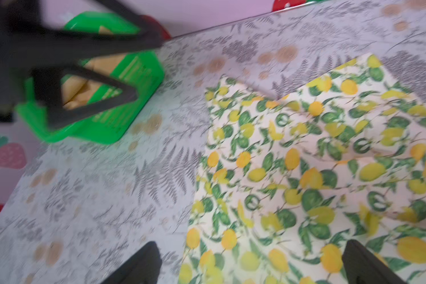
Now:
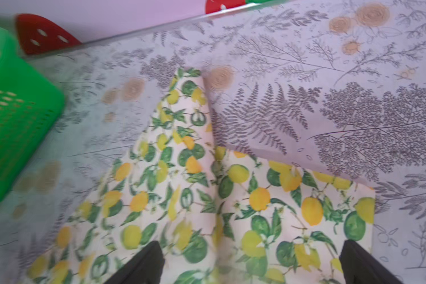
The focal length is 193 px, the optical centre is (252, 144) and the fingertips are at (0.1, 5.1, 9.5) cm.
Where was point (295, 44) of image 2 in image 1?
[352, 26]
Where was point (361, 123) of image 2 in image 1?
[409, 79]
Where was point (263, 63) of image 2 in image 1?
[323, 41]
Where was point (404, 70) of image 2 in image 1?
out of view
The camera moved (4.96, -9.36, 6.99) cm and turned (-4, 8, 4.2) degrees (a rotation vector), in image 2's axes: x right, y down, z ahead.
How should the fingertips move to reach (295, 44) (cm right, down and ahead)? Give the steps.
In image 1: (352, 26)
Lens distortion: small, but non-square pixels can throw off triangulation
Depth by eye ≈ 26.7 cm
Right of the camera ≈ 6.1 cm
Down from the camera ≈ -12.9 cm
From the fingertips = (right, down, depth) − fingertips = (6.1, -12.9, 26.7) − (0.1, 5.1, 9.5) = (6.0, -18.0, 17.2) cm
Between the fingers? no
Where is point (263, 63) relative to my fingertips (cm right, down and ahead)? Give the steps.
In image 1: (323, 41)
Lens distortion: small, but non-square pixels can throw off triangulation
Depth by eye ≈ 26.8 cm
Right of the camera ≈ 1.6 cm
Down from the camera ≈ -10.5 cm
From the fingertips = (right, down, depth) − fingertips = (1.6, -10.5, 26.8) − (0.1, 5.1, 9.5) = (1.5, -15.6, 17.3) cm
Between the fingers? no
